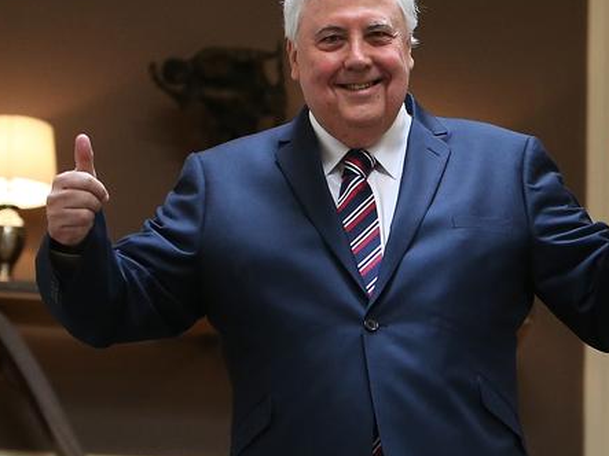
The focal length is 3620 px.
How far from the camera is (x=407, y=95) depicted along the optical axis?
4.95 meters

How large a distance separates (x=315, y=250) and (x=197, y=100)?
839cm

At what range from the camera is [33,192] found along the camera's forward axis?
40.7ft

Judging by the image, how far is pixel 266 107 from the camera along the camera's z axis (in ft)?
42.6

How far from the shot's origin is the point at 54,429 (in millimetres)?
11443

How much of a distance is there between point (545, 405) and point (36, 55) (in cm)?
224

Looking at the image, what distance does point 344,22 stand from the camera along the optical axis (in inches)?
186

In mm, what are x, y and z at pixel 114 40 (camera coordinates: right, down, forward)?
(-695, -687, 13294)

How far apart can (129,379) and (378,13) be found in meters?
8.19

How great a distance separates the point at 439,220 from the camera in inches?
181

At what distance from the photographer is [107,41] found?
1329 centimetres

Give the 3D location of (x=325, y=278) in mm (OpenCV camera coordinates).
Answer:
(26, 63, 4520)

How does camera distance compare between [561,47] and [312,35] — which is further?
[561,47]

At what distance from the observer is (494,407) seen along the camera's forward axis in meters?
4.39

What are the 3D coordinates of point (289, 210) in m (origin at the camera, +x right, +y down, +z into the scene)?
(-0.02, -0.02, 4.70)

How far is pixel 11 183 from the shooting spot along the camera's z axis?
12.3 metres

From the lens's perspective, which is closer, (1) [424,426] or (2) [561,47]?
(1) [424,426]

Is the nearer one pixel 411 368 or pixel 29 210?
pixel 411 368

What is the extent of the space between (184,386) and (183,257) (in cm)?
821

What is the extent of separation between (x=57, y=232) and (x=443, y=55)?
920 cm

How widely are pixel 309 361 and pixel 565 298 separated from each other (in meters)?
0.37
